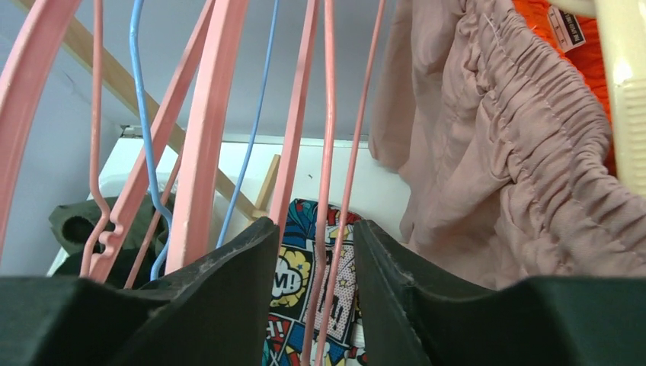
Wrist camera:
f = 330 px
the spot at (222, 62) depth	132 millimeters
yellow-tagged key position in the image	not in frame
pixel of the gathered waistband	(533, 114)
